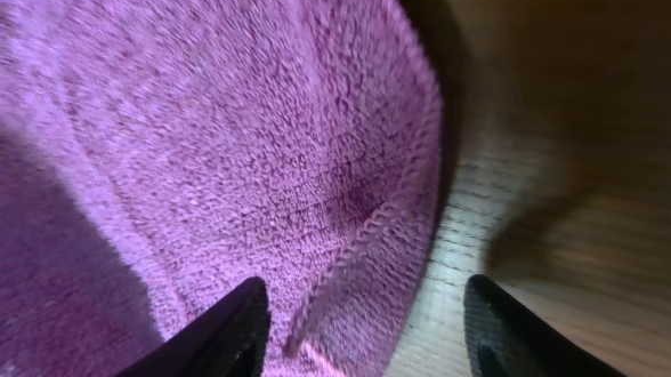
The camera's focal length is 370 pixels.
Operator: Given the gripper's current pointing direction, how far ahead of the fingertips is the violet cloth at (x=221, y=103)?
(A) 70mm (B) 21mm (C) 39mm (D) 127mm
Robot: C
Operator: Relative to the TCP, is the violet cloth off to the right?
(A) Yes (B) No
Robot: B
